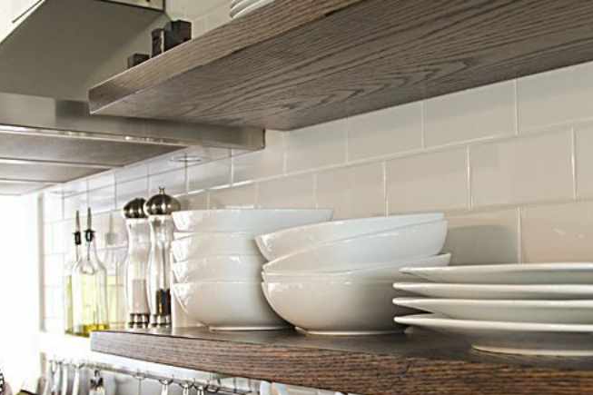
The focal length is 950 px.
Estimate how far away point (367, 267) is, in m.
1.085
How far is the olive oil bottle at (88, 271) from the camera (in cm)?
231.2
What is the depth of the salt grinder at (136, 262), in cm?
203.7
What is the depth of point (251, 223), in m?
1.296
